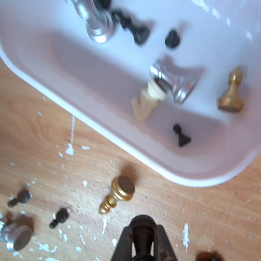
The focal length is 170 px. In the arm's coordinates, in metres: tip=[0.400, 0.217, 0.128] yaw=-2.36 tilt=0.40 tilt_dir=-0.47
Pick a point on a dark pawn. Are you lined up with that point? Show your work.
Dark pawn: pixel (142, 244)
Spot straight below the gripper: (145, 235)
Error right in the image ≈ 0.000 m
Error up in the image ≈ 0.001 m
Image right, in the arm's axes = (cos(yaw), sin(yaw)) = (cos(-2.36), sin(-2.36)) = (-0.710, -0.704)
Image up, in the arm's axes = (-sin(yaw), cos(yaw)) = (0.704, -0.710)
Move = error right · image right + error up · image up = 0.000 · (-0.710, -0.704) + 0.001 · (0.704, -0.710) = (0.001, -0.001) m
New position = tip + move = (0.400, 0.217) + (0.001, -0.001) = (0.401, 0.216) m
Distance to move = √(0.001² + (-0.001)²) = 0.001 m
Lined up (within 0.02 m)? 0.001 < 0.02, so yes
